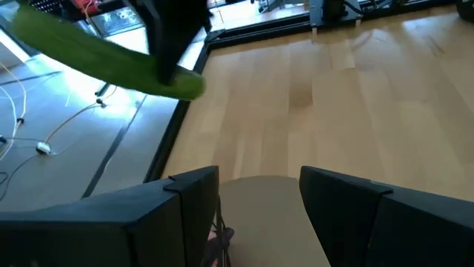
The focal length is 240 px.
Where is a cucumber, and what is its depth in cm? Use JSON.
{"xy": [121, 66], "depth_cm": 23.3}
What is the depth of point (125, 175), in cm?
174.7
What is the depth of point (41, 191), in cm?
188.6
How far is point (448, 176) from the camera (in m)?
0.319
